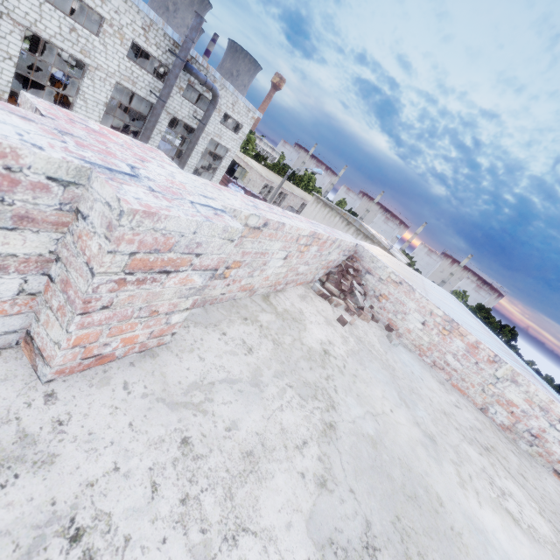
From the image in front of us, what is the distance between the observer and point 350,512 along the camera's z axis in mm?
1427

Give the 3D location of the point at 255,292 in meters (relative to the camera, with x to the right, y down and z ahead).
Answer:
(-0.24, 0.12, 2.65)

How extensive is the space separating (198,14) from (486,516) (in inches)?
965

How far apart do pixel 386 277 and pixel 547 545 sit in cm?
331

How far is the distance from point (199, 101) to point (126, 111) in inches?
471

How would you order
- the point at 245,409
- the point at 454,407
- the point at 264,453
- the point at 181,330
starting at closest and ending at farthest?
the point at 264,453
the point at 245,409
the point at 181,330
the point at 454,407

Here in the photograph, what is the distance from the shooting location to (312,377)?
2193 millimetres

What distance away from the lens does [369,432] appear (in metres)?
2.07

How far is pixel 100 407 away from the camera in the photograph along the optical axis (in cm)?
111

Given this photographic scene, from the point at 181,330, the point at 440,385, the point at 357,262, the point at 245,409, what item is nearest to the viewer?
the point at 245,409

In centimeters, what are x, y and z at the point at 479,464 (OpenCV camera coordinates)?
(197, 183, 278)

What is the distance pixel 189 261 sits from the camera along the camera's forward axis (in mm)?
1171

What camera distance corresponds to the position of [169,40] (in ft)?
59.2

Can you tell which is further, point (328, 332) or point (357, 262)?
point (357, 262)

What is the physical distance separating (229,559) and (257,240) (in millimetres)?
1580

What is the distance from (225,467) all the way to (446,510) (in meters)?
1.71

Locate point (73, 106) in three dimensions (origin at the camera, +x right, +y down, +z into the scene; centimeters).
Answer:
(-1252, -1051, 1694)

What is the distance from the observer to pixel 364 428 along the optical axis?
6.81 feet

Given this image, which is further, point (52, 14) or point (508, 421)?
point (52, 14)

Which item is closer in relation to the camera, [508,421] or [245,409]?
[245,409]

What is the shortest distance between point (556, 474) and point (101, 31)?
24.3m

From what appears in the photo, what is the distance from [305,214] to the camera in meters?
44.4

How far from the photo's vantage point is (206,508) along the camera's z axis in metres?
1.05
